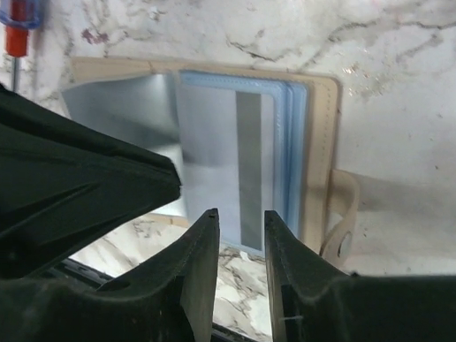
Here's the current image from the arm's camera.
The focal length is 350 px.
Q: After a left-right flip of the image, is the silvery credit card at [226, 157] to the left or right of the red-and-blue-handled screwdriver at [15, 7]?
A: left
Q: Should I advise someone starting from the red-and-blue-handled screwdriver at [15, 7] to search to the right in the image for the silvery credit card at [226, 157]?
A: yes
